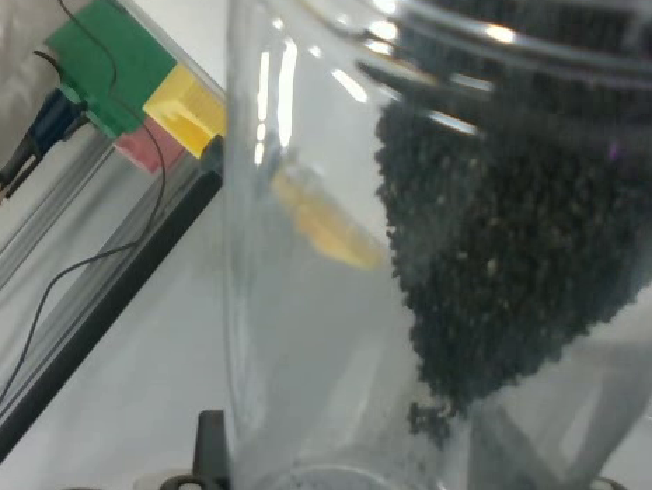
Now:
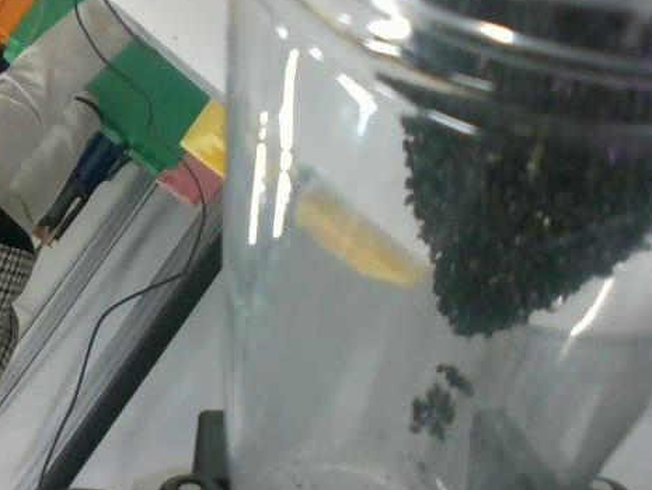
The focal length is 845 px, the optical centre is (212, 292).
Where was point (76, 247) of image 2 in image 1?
[26, 207]
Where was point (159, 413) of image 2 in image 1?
[103, 380]
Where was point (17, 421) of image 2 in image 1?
out of view
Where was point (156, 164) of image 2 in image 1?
[114, 128]
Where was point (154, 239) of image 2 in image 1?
[108, 203]
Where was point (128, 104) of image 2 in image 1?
[89, 63]
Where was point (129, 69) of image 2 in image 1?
[94, 25]
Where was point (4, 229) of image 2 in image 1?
out of view
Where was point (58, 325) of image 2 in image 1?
[4, 284]
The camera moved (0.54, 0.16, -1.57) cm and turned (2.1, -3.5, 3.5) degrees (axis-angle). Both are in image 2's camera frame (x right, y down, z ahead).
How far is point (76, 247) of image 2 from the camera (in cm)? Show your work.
Same point in image 1: (26, 207)
Lens distortion: small
With the camera's turn undone = (26, 207) rotated by (-2.1, 3.5, -3.5) degrees = (76, 249)
Disparity in y = 249 - 247 = 2 px, too small to triangulate
Depth ~ 303.0 cm
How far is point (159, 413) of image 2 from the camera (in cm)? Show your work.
Same point in image 1: (103, 380)
Lens distortion: small
With the camera's turn undone = (103, 380) rotated by (-2.1, 3.5, -3.5) degrees = (161, 416)
Disparity in y = 416 - 413 = 3 px, too small to triangulate
Depth ~ 175.1 cm
